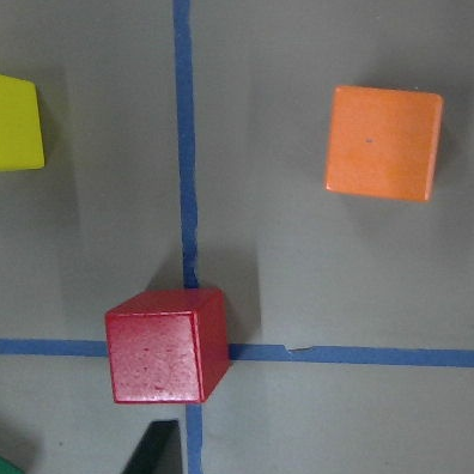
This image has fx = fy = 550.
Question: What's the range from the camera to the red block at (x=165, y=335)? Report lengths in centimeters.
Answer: 27.7 centimeters

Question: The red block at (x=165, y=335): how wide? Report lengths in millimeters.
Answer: 64 millimeters

